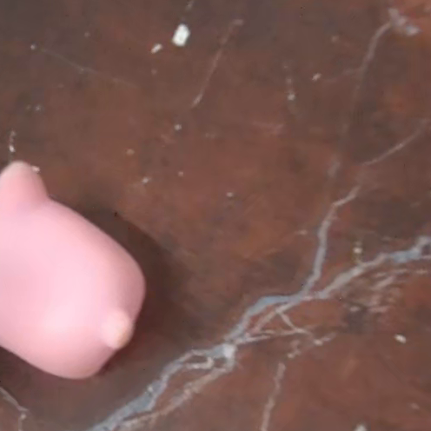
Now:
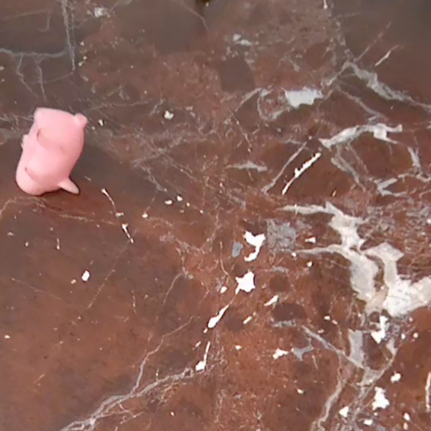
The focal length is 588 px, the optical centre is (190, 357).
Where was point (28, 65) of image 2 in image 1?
out of view
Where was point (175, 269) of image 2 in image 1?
[374, 15]
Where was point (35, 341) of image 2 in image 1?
[92, 179]
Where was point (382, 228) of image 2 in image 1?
out of view
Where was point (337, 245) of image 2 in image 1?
out of view
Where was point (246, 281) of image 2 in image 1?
out of view
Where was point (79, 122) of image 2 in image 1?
out of view
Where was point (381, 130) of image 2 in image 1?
out of view
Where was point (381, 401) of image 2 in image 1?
out of view
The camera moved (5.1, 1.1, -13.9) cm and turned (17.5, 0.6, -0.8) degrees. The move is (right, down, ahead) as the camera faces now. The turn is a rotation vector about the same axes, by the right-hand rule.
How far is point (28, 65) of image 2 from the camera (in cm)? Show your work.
Match in image 1: out of view, so can't triangulate
Estimated depth ≈ 40.1 cm
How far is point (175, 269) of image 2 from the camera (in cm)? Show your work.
Match in image 1: (374, 15)
Lens distortion: small, but non-square pixels can throw off triangulation
Estimated depth ≈ 29.6 cm
